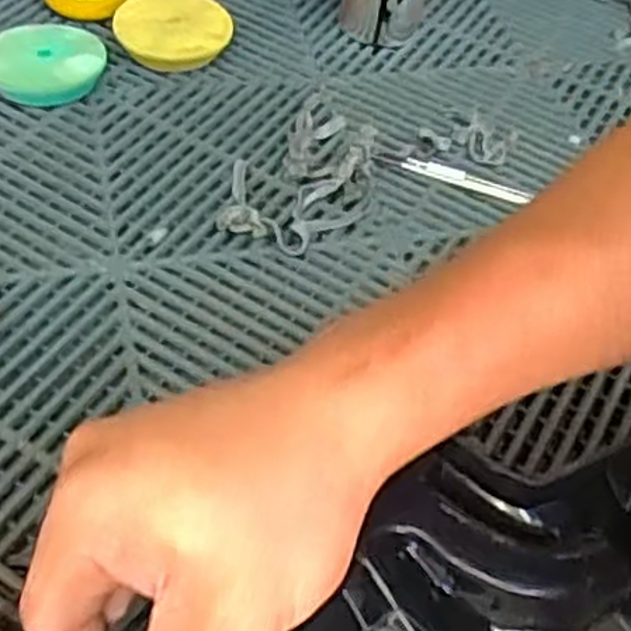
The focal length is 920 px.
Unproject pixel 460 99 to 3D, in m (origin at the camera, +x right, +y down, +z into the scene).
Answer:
(0.122, -0.184, 0.784)

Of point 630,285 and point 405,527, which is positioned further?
point 405,527

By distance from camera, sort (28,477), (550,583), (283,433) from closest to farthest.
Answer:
(283,433) < (550,583) < (28,477)

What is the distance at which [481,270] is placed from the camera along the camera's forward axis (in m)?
0.276

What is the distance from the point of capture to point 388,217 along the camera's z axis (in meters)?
0.681

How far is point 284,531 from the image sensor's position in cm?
25.7

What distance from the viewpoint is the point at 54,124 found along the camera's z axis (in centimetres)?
69.6

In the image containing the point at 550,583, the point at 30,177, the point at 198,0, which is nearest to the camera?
the point at 550,583

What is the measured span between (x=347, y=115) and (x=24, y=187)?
26.5 centimetres

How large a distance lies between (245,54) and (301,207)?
0.625 feet

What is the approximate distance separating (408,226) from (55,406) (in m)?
0.286

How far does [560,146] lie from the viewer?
76.5 centimetres

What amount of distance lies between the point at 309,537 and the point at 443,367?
0.199ft

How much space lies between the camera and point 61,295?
0.603 meters

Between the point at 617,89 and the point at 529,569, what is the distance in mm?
622

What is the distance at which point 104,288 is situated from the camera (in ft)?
1.992

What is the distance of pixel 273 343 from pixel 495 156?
0.262m

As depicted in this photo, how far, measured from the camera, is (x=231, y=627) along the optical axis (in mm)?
251

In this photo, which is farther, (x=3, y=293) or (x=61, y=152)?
(x=61, y=152)

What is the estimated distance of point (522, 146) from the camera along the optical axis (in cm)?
75.4

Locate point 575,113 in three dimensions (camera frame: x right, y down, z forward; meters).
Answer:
(0.221, -0.173, 0.798)

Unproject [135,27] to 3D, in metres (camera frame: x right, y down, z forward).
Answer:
(-0.149, -0.239, 0.746)

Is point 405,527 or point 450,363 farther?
point 405,527
